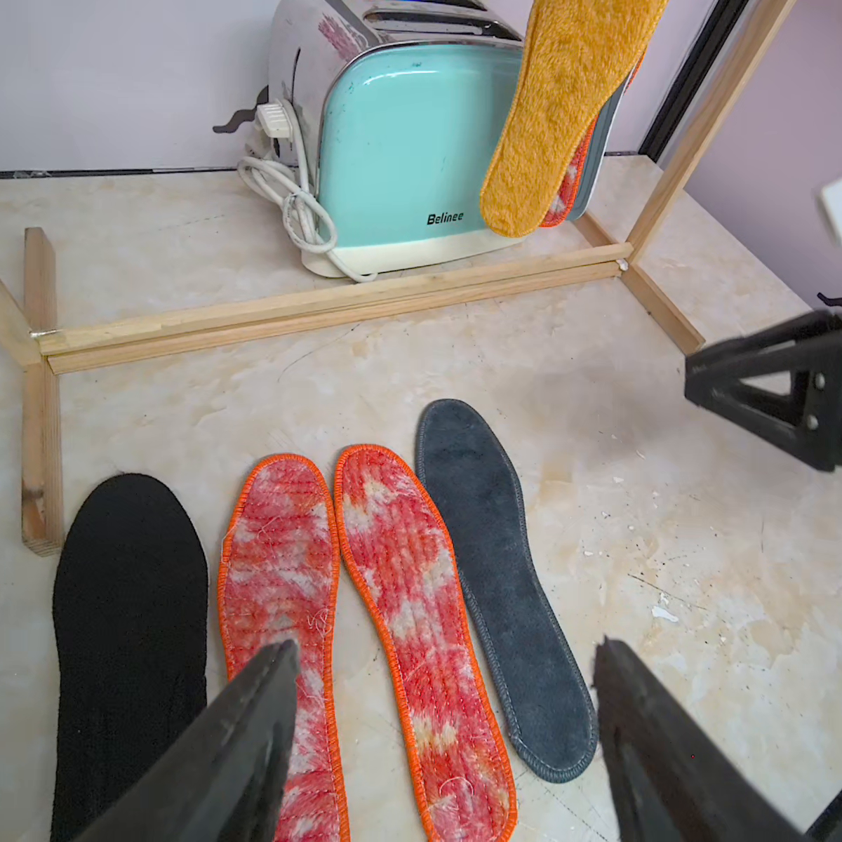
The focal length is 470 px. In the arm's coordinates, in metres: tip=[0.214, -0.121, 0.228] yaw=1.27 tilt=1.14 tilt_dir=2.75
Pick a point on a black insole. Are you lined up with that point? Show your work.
Black insole: pixel (130, 586)
Going straight down, the gripper lands at: (360, 751)
Gap right in the picture ≈ -0.144 m
Gap up in the picture ≈ 0.073 m
Picture right, in the arm's axes = (cos(yaw), sin(yaw)) = (cos(1.27), sin(1.27)) = (0.296, 0.955)
Picture up, in the arm's axes = (-sin(yaw), cos(yaw)) = (-0.955, 0.296)
Move = gap right * picture right + gap up * picture up = -0.144 * (0.296, 0.955) + 0.073 * (-0.955, 0.296) = (-0.112, -0.116) m
Goal = tip + move = (0.214, -0.121) + (-0.112, -0.116) = (0.102, -0.237) m
Length of the move = sqrt((-0.112)^2 + (-0.116)^2) = 0.161 m
Lined up (within 0.02 m)? 0.161 >= 0.02, so no
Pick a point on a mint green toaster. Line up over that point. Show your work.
Mint green toaster: pixel (397, 77)
Going straight down, the gripper lands at: (360, 751)
Gap right in the picture ≈ -0.024 m (as if seen from straight overhead; perspective puts the point's pixel right of the landing spot)
Gap up in the picture ≈ 0.384 m
Picture right, in the arm's axes = (cos(yaw), sin(yaw)) = (cos(1.27), sin(1.27)) = (0.296, 0.955)
Picture up, in the arm's axes = (-sin(yaw), cos(yaw)) = (-0.955, 0.296)
Move = gap right * picture right + gap up * picture up = -0.024 * (0.296, 0.955) + 0.384 * (-0.955, 0.296) = (-0.374, 0.091) m
Goal = tip + move = (0.214, -0.121) + (-0.374, 0.091) = (-0.160, -0.030) m
Length of the move = sqrt((-0.374)^2 + 0.091^2) = 0.385 m
Lined up before moving (within 0.02 m)? 0.385 >= 0.02, so no
